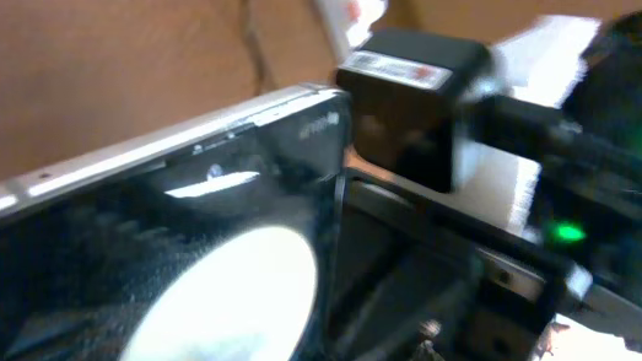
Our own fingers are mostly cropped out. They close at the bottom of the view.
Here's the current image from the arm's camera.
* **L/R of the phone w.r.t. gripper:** Left.
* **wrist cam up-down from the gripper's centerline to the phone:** Up 1.5 in.
